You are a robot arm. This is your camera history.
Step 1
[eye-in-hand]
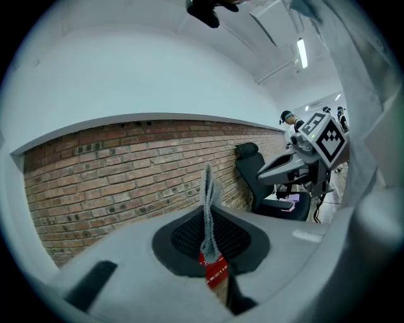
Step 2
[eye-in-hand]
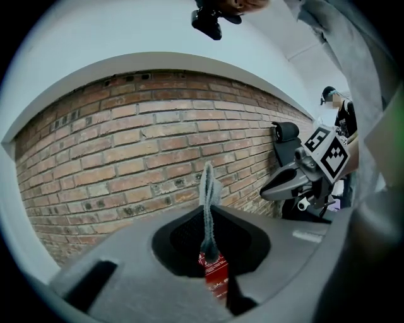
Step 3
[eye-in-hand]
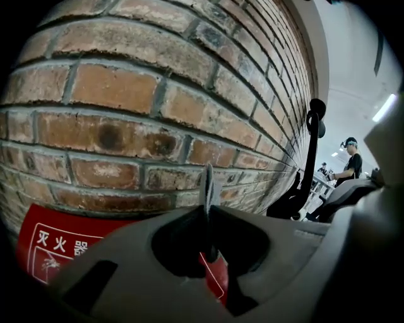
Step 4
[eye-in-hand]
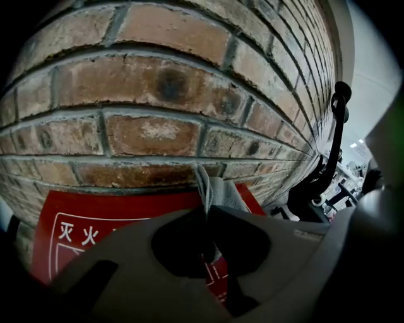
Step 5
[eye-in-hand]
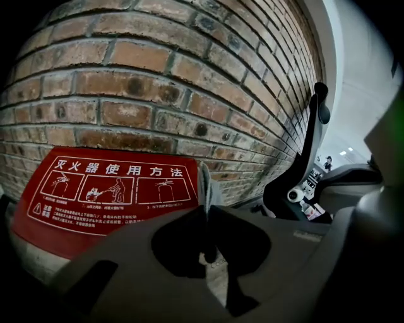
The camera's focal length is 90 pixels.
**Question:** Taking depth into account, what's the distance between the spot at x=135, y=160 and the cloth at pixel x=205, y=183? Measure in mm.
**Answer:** 150mm

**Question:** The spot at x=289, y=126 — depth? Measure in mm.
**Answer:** 436mm

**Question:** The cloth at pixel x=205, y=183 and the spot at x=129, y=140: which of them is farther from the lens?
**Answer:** The spot at x=129, y=140

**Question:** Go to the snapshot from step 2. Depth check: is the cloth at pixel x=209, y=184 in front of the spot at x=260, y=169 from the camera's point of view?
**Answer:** Yes

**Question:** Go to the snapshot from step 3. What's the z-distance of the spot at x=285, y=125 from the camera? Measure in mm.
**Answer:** 300mm

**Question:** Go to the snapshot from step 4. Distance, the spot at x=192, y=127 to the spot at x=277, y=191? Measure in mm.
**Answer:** 913mm

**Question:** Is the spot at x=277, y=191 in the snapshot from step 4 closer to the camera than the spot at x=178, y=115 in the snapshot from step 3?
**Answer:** No

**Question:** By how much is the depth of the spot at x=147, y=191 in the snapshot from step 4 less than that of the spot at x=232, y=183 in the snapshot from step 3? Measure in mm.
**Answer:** 124mm

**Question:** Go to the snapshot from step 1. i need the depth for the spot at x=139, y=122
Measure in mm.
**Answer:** 599mm

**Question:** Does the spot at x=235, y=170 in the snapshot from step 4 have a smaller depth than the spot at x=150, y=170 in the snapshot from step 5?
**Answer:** No

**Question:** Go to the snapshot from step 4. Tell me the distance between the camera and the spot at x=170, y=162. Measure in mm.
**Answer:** 129mm

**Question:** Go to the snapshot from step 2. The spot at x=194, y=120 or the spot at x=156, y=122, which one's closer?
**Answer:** The spot at x=156, y=122

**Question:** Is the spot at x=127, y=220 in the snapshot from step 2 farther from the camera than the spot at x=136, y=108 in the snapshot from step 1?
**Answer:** No

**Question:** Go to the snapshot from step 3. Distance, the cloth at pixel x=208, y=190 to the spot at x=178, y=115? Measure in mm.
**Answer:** 102mm

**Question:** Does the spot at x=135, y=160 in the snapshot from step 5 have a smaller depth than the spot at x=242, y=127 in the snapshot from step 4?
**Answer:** No

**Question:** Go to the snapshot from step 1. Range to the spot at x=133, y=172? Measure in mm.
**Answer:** 535mm

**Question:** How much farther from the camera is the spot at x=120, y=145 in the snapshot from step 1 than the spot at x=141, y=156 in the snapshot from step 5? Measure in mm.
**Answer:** 337mm

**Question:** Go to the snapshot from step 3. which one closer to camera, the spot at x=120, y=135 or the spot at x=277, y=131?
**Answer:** The spot at x=120, y=135

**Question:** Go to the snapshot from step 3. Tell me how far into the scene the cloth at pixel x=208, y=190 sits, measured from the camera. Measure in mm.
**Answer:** 98mm

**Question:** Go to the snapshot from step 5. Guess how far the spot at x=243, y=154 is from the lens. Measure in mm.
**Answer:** 386mm

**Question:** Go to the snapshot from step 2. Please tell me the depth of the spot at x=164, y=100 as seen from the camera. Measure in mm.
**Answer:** 373mm

